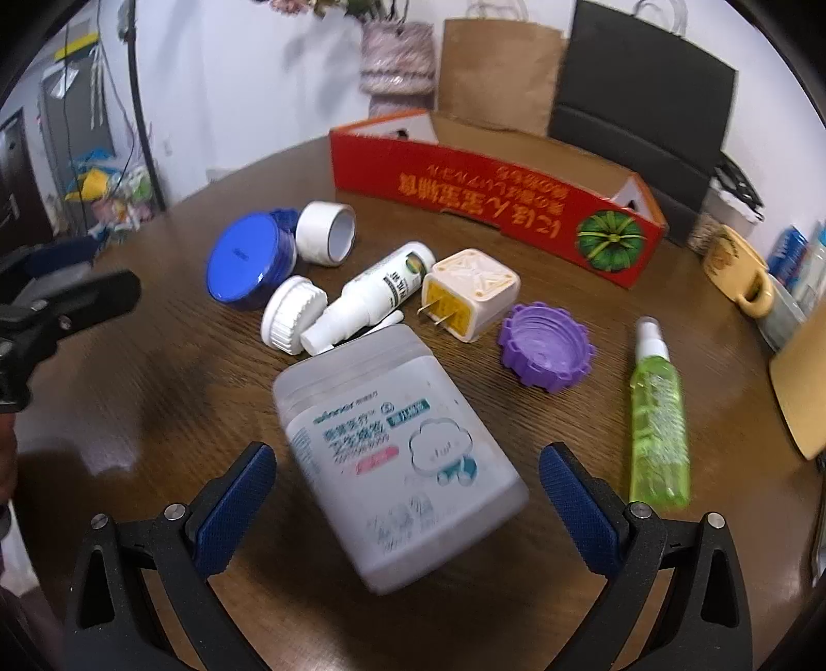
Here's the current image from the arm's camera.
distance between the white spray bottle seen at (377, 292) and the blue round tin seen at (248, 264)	0.084 m
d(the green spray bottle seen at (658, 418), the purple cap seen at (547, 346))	0.073 m
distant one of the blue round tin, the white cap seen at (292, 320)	the blue round tin
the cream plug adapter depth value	0.157 m
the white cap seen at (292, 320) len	0.039 m
